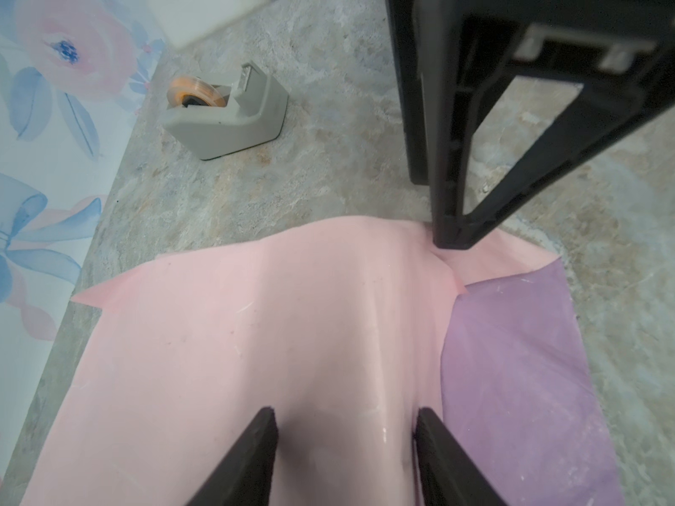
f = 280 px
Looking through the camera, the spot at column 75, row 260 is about 0.412m away.
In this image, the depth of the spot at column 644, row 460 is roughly 0.104m.
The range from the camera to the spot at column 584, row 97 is 0.070m.
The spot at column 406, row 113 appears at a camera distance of 0.125m.
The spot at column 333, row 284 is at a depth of 0.101m.
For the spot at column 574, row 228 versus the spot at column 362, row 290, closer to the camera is the spot at column 362, row 290.
